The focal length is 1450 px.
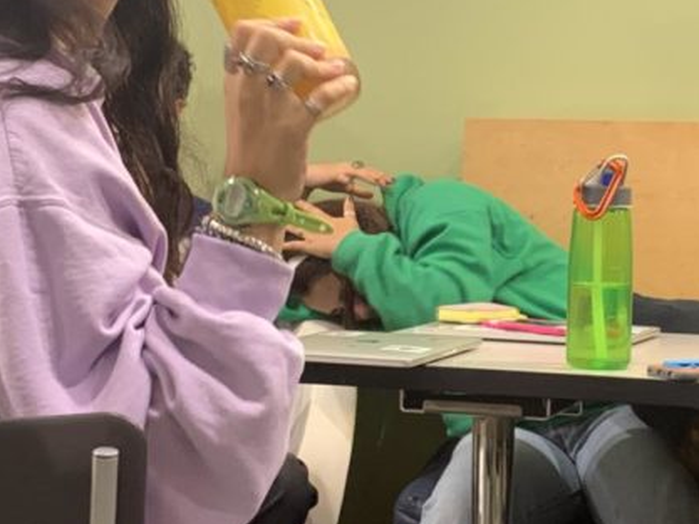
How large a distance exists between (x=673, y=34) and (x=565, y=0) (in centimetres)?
26

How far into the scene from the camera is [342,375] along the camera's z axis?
1.73 m

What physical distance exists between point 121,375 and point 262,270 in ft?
0.48

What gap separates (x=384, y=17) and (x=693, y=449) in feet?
4.60

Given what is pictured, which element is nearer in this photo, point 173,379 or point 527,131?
point 173,379

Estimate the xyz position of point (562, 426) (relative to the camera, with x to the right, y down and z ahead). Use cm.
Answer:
(37, 29, 253)

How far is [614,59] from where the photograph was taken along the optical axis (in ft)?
10.5

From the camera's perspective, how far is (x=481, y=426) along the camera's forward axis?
202cm

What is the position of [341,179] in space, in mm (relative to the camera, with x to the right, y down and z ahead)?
(-17, -177, 3132)

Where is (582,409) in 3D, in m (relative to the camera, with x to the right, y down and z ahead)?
(0.39, 0.25, 2.39)

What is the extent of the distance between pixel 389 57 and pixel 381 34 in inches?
2.3

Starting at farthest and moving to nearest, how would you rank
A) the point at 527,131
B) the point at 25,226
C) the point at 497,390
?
1. the point at 527,131
2. the point at 497,390
3. the point at 25,226

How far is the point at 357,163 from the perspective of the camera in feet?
11.1

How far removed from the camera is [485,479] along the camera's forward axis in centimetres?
205

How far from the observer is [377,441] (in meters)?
3.33

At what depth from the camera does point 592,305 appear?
1796mm

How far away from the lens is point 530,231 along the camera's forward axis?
293 centimetres

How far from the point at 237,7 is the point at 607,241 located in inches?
30.4

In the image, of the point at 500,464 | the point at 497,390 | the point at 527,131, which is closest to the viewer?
the point at 497,390

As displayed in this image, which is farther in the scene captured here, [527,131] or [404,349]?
[527,131]

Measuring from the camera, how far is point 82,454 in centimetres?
92

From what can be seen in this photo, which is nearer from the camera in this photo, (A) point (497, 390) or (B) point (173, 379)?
(B) point (173, 379)

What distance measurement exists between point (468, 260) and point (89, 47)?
1627 mm
